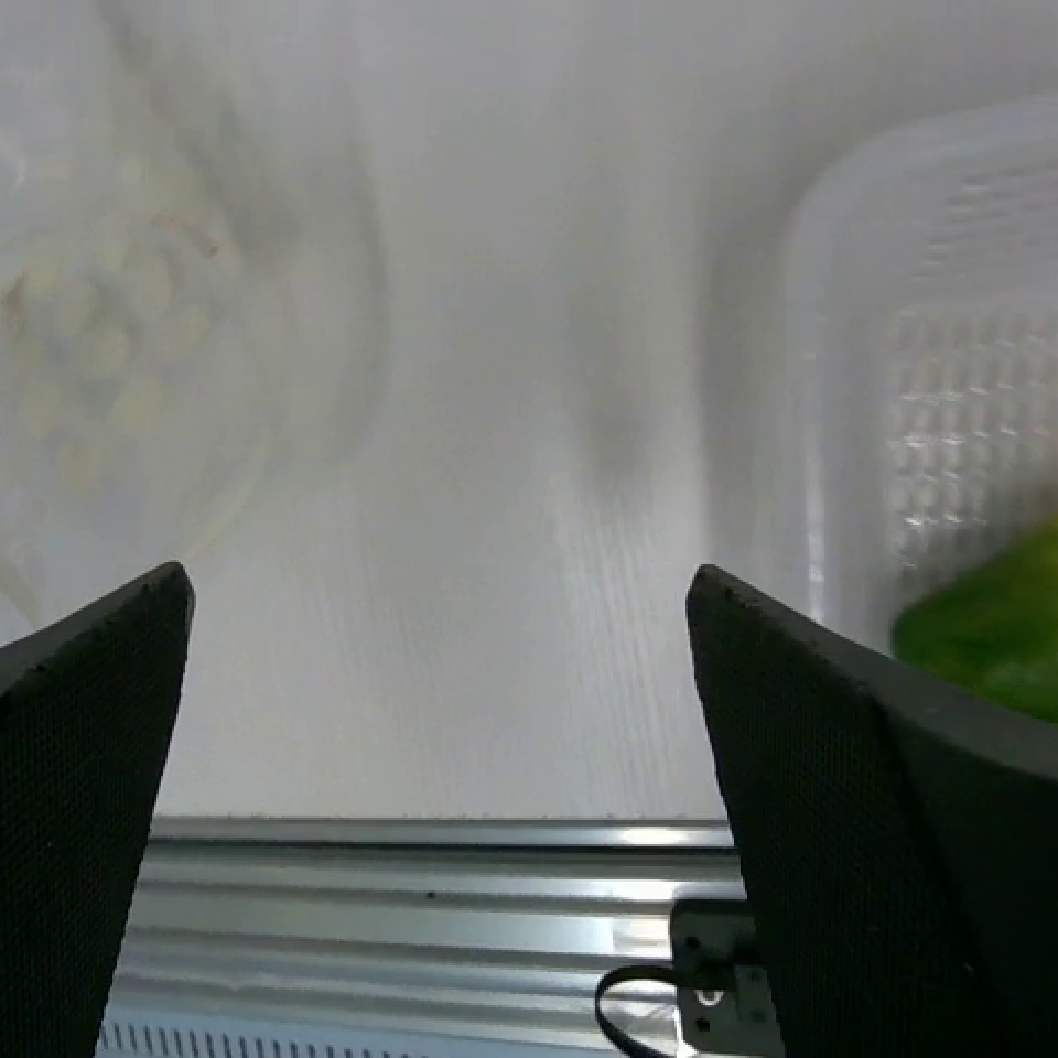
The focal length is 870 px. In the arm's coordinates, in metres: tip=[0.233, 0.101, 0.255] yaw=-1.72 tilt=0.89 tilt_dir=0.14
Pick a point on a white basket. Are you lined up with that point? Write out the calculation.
White basket: at (869, 287)
Where the gripper would land if it went straight down: (624, 546)
Gap right in the picture ~ 0.096 m
Gap up in the picture ~ 0.103 m
Picture right, in the arm's axes = (cos(yaw), sin(yaw)) = (cos(-1.72), sin(-1.72)) = (-0.149, -0.989)
Picture up, in the arm's axes = (-sin(yaw), cos(yaw)) = (0.989, -0.149)
Move = gap right * picture right + gap up * picture up = 0.096 * (-0.149, -0.989) + 0.103 * (0.989, -0.149) = (0.088, -0.110) m
New position = tip + move = (0.233, 0.101) + (0.088, -0.110) = (0.321, -0.009) m
Length of the move = sqrt(0.088**2 + (-0.110)**2) = 0.141 m
Lined up (within 0.02 m)? 0.141 >= 0.02, so no
